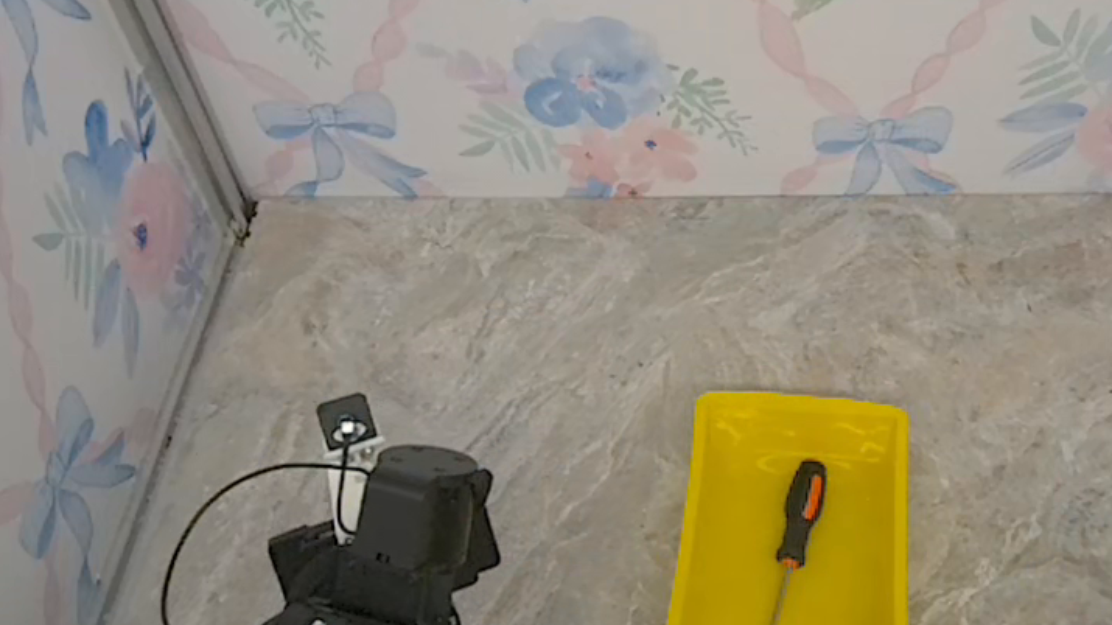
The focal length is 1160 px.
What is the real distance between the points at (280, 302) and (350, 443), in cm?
49.2
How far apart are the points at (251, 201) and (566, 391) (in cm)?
44.5
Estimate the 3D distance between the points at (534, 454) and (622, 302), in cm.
19.2
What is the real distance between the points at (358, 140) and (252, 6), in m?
0.173
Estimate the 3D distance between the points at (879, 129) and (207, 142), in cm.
68.2
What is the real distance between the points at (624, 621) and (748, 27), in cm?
55.3
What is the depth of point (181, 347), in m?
1.177
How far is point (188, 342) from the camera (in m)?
1.180
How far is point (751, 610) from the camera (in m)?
0.928
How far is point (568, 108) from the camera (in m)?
1.169
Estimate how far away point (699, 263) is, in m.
1.182
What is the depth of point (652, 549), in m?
0.980
